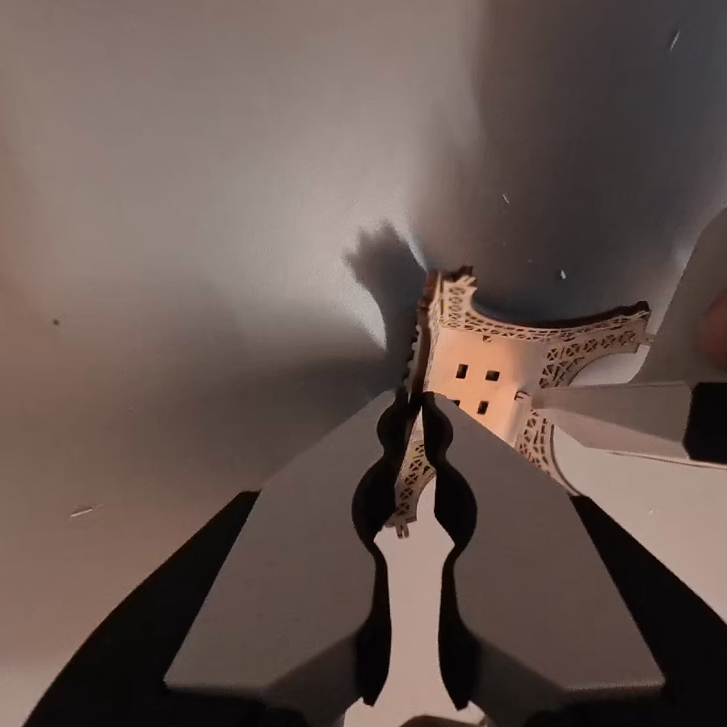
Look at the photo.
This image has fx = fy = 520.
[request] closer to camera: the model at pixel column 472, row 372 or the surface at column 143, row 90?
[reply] surface at column 143, row 90
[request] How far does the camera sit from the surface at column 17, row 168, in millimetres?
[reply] 123
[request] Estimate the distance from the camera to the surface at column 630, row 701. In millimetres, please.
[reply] 54
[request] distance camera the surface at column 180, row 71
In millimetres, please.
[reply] 125
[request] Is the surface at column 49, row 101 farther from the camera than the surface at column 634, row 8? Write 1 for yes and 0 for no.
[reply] 0
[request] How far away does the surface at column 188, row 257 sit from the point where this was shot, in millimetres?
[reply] 135
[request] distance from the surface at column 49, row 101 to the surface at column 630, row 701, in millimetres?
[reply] 147
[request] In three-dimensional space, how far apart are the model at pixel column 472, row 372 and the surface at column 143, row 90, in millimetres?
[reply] 104
